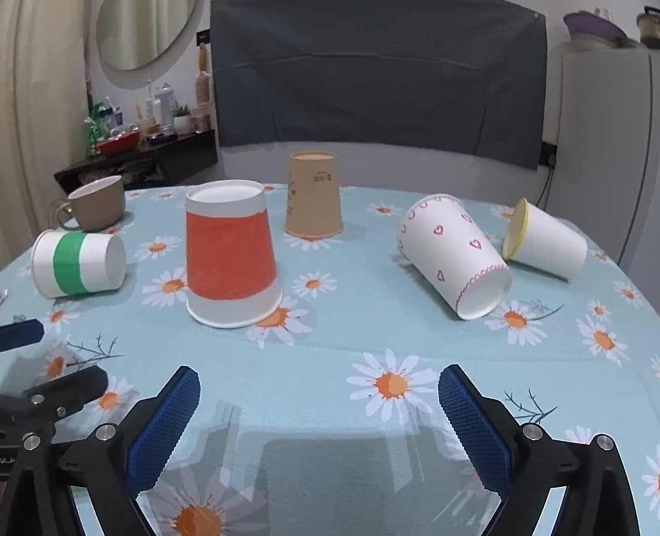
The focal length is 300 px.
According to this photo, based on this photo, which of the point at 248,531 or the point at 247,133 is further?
the point at 247,133

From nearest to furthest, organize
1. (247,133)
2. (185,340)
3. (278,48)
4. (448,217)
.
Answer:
(185,340) → (448,217) → (278,48) → (247,133)

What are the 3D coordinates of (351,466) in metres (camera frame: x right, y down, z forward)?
(0.012, 0.097, 0.125)

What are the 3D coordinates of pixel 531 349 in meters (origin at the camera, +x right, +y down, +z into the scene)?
(0.157, 0.060, 0.190)

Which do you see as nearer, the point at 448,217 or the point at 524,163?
the point at 448,217

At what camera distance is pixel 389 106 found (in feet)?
2.81

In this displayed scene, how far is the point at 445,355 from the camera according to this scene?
0.19m

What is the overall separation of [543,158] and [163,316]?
1.16 m

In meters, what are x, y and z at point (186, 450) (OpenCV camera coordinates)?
(-0.075, 0.096, 0.125)

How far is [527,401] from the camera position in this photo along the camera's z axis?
0.492 feet

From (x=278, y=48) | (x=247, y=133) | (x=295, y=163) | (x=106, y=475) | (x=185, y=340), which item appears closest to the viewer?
(x=106, y=475)

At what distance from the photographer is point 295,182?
31.5 cm

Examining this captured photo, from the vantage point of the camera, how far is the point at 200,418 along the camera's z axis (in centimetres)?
14.3

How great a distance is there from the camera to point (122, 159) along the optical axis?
791mm

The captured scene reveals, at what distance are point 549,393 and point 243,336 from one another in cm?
22.0

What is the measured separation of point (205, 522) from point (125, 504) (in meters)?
0.09

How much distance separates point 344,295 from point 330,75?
2.861 feet

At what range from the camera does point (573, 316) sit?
0.22m

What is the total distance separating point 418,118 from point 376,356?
2.948 feet

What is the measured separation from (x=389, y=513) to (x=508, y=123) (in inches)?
42.49

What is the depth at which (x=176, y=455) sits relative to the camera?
0.12 meters

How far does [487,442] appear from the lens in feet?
0.22

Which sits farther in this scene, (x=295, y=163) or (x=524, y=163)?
(x=524, y=163)
